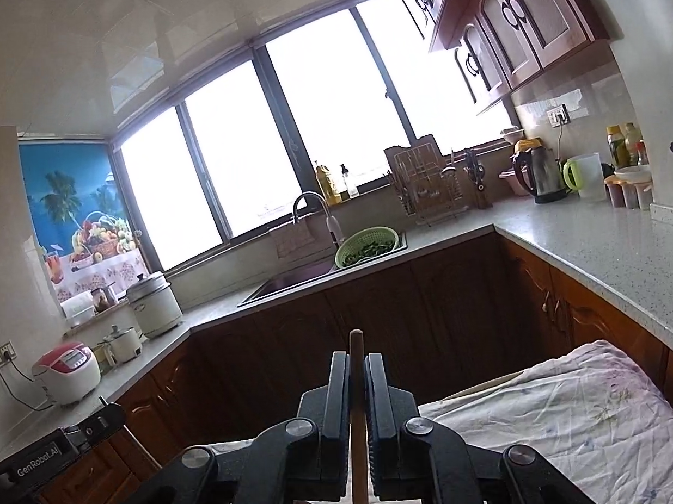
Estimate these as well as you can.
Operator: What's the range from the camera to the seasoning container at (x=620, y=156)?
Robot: about 79.8 centimeters
